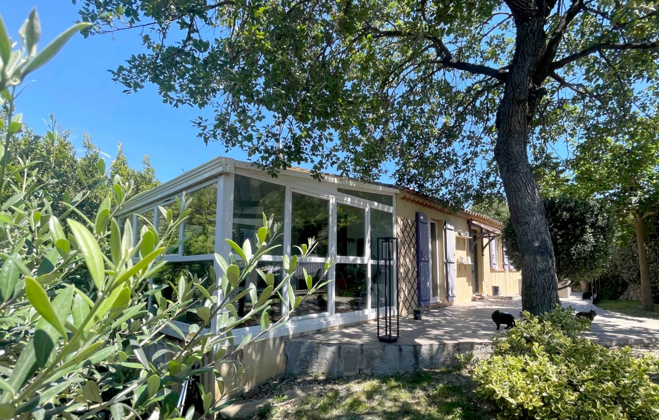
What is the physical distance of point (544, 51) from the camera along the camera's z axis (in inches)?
205

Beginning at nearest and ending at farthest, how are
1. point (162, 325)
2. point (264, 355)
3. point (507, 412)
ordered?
point (162, 325) → point (507, 412) → point (264, 355)

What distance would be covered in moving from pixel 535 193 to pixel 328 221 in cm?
315

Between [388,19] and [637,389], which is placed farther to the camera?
[388,19]

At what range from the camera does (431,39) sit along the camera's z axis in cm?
583

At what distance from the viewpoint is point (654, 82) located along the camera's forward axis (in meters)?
6.34

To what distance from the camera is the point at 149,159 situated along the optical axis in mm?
19998

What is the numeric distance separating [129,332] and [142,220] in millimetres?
379

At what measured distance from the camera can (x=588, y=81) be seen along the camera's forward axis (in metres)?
6.52

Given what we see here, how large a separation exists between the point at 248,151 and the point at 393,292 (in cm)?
407

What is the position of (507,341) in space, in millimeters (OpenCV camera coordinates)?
(1855, 1374, 3516)

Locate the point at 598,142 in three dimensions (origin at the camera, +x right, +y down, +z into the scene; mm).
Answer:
(5277, -1333, 6575)

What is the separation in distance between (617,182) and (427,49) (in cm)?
535

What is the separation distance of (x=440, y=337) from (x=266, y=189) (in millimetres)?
3337

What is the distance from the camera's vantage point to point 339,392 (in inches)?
153

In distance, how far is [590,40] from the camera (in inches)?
248

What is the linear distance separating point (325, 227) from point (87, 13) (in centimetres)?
421

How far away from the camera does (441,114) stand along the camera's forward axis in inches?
301

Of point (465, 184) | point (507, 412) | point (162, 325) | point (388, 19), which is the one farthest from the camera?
point (465, 184)

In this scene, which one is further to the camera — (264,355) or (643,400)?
(264,355)

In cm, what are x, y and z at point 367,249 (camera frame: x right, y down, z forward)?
(75, 75, 664)

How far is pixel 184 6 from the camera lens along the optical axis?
4.35 meters
